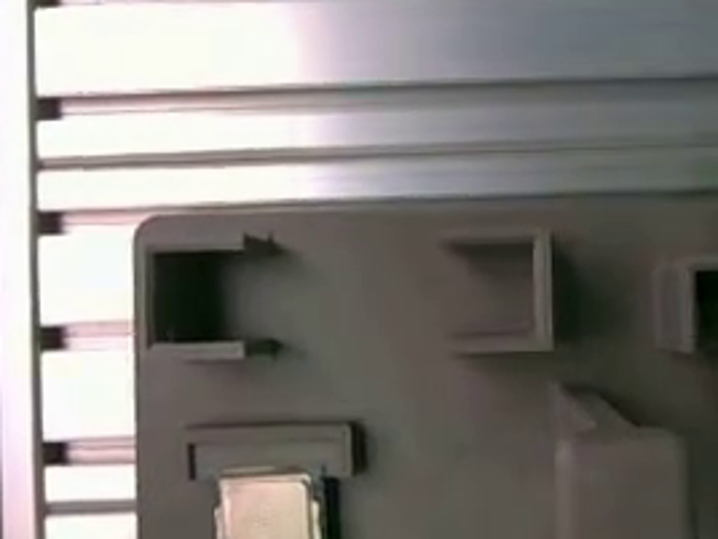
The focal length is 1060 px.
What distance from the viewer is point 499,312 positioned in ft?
1.162

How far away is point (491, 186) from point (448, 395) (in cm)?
7.3

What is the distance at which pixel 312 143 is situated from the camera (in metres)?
0.372

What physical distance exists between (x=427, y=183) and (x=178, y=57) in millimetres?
97

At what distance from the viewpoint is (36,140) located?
0.386m

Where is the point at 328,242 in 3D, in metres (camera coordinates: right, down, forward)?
(-0.009, -0.009, 0.364)

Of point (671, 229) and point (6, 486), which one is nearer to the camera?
point (671, 229)

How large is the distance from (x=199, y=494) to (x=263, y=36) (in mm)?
158

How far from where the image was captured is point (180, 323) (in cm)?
34.7

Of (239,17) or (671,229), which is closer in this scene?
(671,229)

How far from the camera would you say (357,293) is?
0.362 meters

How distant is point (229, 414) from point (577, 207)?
13.7 cm

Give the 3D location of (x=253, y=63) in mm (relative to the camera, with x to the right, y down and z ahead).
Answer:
(-36, -71, 375)

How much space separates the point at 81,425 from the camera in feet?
1.248

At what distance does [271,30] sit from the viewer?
14.73 inches

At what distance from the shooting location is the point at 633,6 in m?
0.357

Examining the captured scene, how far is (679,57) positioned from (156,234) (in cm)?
18.3

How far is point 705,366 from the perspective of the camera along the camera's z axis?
0.346 meters

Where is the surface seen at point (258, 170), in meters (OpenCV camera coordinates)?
(-0.034, -0.034, 0.374)

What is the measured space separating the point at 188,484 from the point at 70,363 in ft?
0.194
